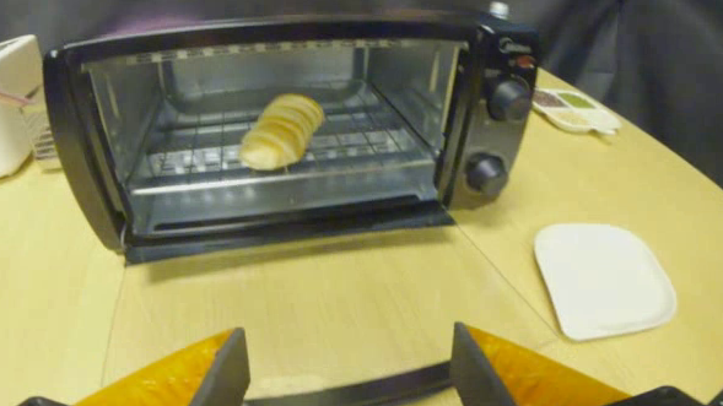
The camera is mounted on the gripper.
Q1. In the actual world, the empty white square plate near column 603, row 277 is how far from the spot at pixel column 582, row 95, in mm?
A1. 520 mm

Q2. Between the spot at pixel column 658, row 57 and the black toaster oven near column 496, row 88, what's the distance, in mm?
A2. 894 mm

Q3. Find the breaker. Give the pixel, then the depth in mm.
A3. I don't see the breaker anywhere in the frame.

